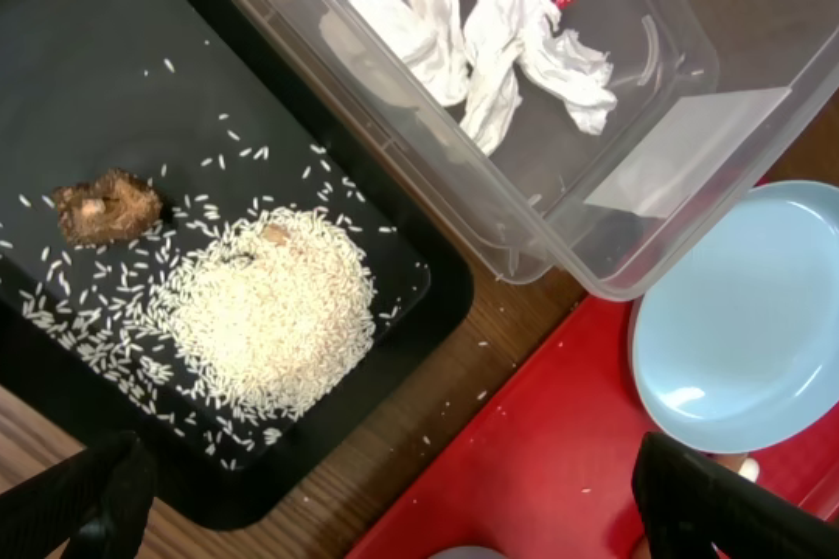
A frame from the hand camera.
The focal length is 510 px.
1. Do you know how far the fingertips are from the pale blue-white bowl at 760,319? Reply in plain English.
It's 36.1 cm.
